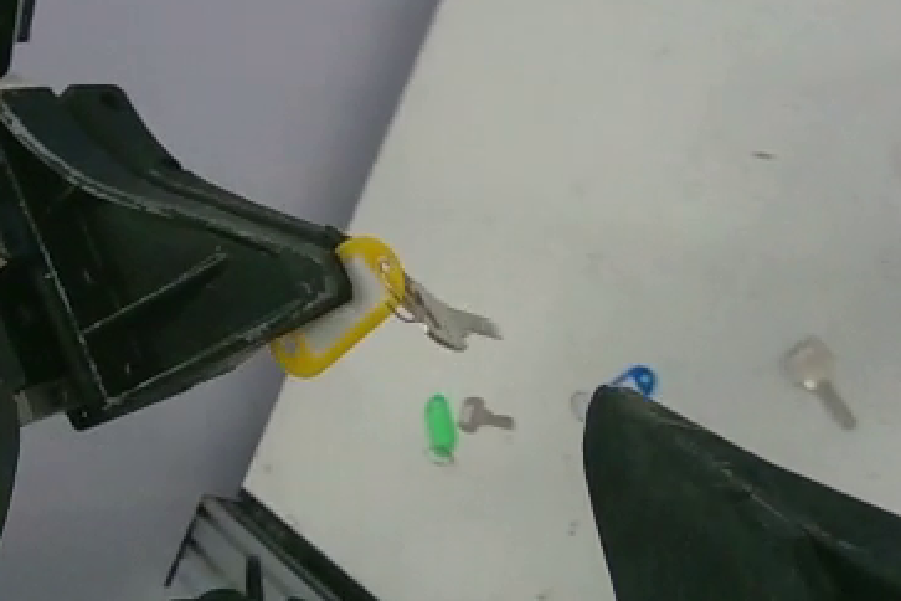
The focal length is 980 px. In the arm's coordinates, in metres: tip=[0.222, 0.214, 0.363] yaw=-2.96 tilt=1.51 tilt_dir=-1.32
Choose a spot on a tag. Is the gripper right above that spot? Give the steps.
Tag: at (338, 321)
Where the gripper would land: right of the picture
Error right in the picture ≈ -0.061 m
Error up in the picture ≈ 0.068 m
Picture right, in the arm's axes = (cos(yaw), sin(yaw)) = (cos(-2.96), sin(-2.96)) = (-0.984, -0.181)
Picture up, in the arm's axes = (-sin(yaw), cos(yaw)) = (0.181, -0.984)
Move = error right * picture right + error up * picture up = -0.061 * (-0.984, -0.181) + 0.068 * (0.181, -0.984) = (0.072, -0.056) m
Goal = tip + move = (0.222, 0.214) + (0.072, -0.056) = (0.294, 0.158) m
Length of the move = sqrt(0.072^2 + (-0.056)^2) = 0.091 m
Lined up (within 0.02 m)? 0.091 >= 0.02, so no
